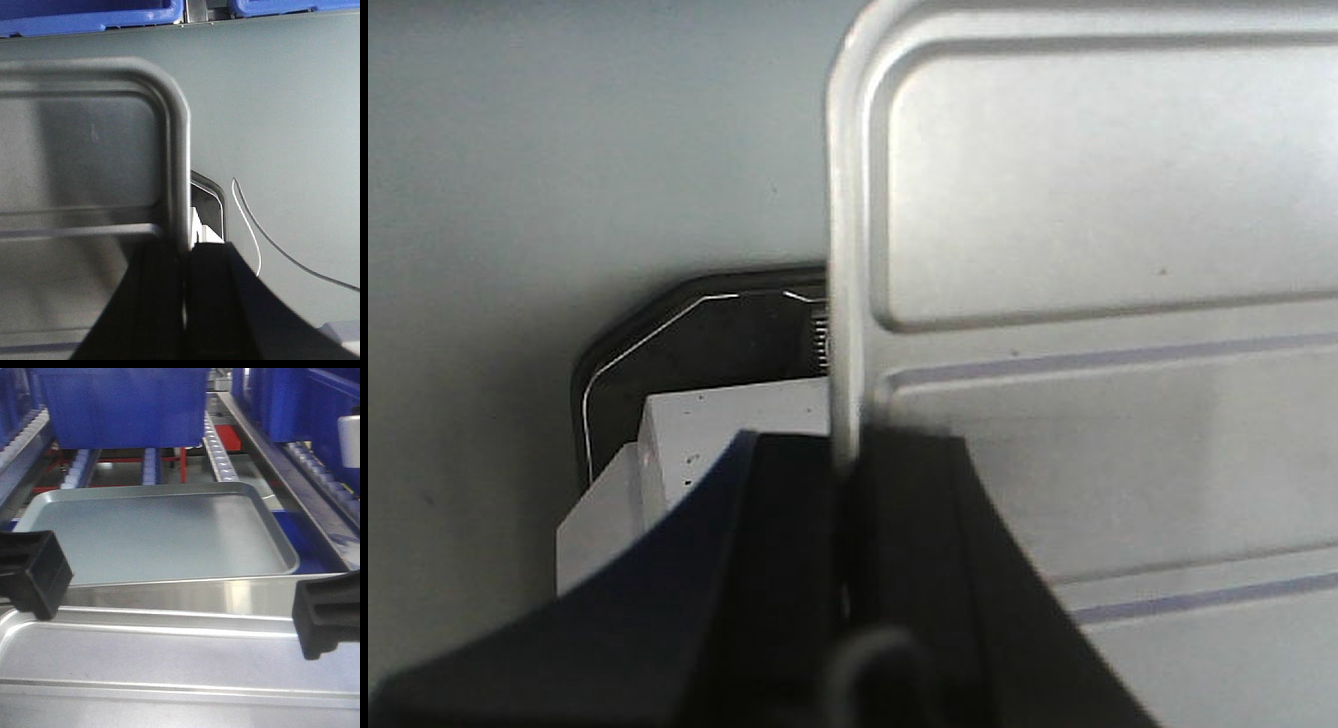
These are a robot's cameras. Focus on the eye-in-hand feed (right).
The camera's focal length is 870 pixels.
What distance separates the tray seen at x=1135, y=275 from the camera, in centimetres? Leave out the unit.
14.1
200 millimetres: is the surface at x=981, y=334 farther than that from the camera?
No.
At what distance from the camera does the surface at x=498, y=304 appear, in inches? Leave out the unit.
35.1
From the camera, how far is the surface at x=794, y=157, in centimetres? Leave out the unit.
95.2
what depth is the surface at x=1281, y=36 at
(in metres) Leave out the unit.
0.137
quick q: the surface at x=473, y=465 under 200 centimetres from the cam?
Yes.
